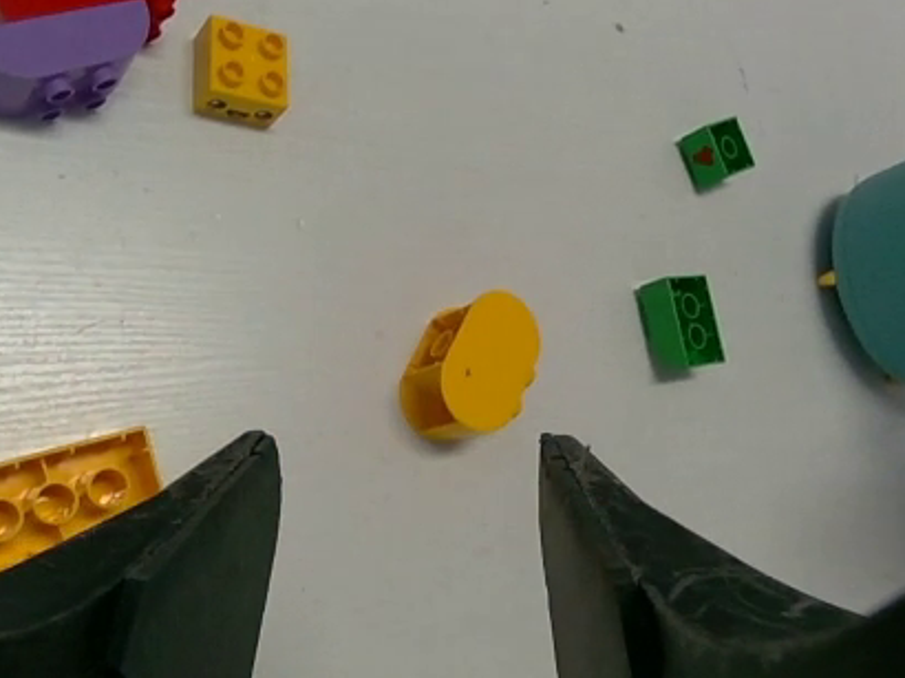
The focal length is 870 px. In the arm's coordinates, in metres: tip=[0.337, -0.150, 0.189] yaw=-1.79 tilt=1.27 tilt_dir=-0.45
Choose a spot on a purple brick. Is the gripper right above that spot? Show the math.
Purple brick: at (29, 69)
Spot straight below the gripper: (117, 535)
Error right in the picture ~ -0.052 m
Error up in the picture ~ 0.138 m
Picture right, in the arm's axes = (cos(yaw), sin(yaw)) = (cos(-1.79), sin(-1.79)) = (-0.217, -0.976)
Picture up, in the arm's axes = (-sin(yaw), cos(yaw)) = (0.976, -0.217)
Move = error right * picture right + error up * picture up = -0.052 * (-0.217, -0.976) + 0.138 * (0.976, -0.217) = (0.146, 0.021) m
New position = tip + move = (0.337, -0.150) + (0.146, 0.021) = (0.483, -0.129) m
Length of the move = sqrt(0.146**2 + 0.021**2) = 0.148 m
Lined up (within 0.02 m)? 0.148 >= 0.02, so no
